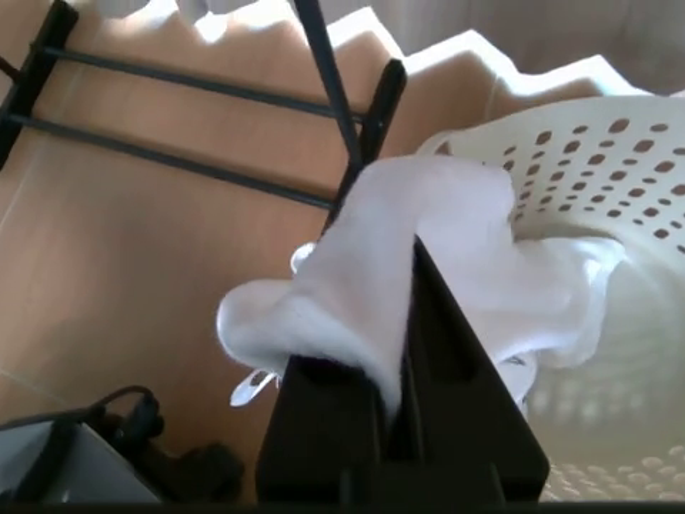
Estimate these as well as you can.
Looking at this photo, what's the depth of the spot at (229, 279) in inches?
~31.2 inches
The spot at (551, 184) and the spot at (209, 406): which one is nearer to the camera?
the spot at (551, 184)
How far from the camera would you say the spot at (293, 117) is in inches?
~33.8 inches
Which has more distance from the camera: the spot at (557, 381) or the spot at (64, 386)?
the spot at (64, 386)
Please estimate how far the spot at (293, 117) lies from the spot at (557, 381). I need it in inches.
~24.3 inches
